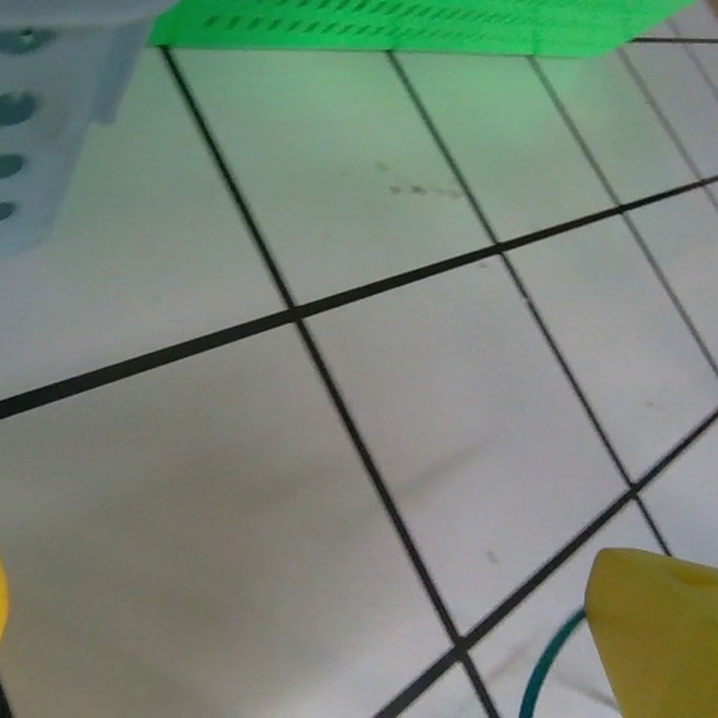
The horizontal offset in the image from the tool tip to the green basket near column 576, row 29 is 13 cm to the right.
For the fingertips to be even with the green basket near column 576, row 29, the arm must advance 24 cm.
